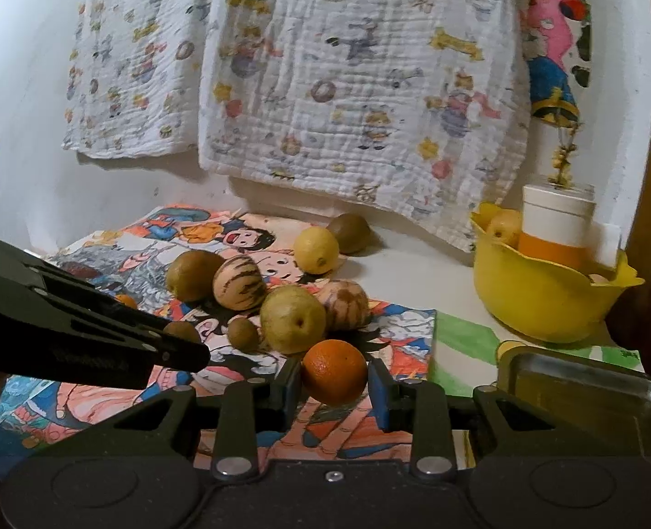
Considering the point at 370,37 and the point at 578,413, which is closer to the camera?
the point at 578,413

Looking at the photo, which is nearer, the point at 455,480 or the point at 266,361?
the point at 455,480

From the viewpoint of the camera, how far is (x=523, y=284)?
10.74 inches

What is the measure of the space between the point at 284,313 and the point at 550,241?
0.258m

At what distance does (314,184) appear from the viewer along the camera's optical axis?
0.476 m

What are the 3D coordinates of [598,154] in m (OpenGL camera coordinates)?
(0.372, 0.159, -0.338)

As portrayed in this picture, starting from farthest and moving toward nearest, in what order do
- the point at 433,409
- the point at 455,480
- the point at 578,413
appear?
the point at 578,413
the point at 433,409
the point at 455,480

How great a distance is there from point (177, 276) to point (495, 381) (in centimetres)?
30.7

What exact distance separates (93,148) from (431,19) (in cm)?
72.9

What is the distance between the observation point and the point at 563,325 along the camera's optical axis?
10.34 inches

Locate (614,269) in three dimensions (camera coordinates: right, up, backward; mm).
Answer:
(324, 0, -281)

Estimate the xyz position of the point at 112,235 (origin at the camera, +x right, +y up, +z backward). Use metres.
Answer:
(-0.329, 0.049, -0.452)

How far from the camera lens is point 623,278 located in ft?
0.879

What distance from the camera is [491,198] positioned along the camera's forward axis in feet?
1.306

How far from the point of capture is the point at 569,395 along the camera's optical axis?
227mm

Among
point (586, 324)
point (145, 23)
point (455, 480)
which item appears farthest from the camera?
point (145, 23)

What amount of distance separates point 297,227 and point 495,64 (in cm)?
36.9

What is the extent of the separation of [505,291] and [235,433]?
304 mm

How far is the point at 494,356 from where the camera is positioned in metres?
0.284

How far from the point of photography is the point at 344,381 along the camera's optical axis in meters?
0.135

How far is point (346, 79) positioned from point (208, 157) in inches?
9.00

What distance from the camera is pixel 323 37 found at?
0.394 m

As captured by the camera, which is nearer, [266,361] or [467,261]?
[266,361]
